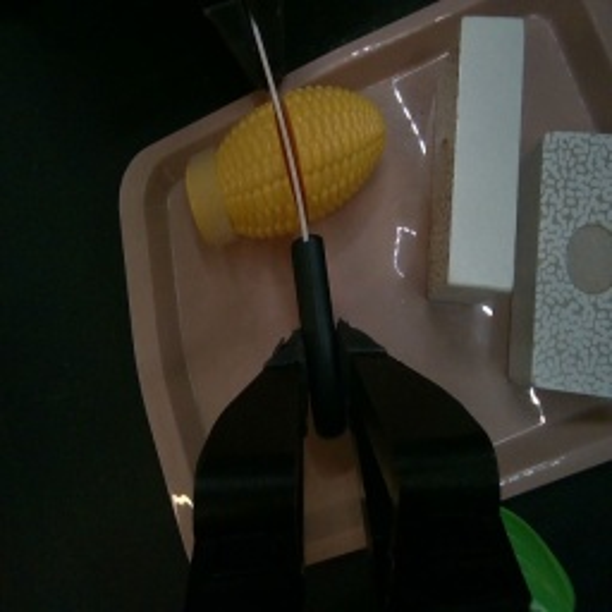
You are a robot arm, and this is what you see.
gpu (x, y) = Not in frame.
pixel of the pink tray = (180, 359)
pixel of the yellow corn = (335, 139)
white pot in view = False.
